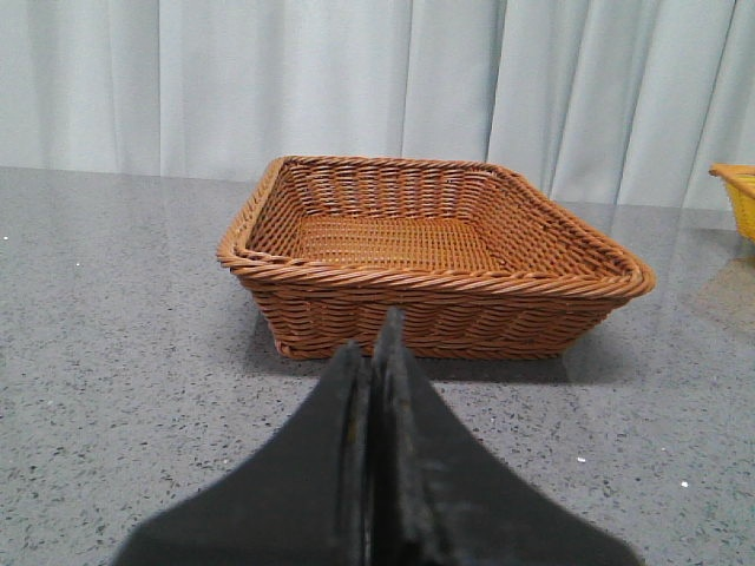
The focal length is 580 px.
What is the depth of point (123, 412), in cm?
28.0
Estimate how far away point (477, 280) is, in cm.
29.2
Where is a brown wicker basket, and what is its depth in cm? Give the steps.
Position in the image: (438, 310)
Edge pixels: (217, 258), (637, 258)
Apparent span = 637 − 217 = 420 px
Physical span ≈ 24.0 cm
Distance = focal length × physical span ÷ apparent span = 580 × 24.0 ÷ 420 = 33.1 cm
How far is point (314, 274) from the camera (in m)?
0.28
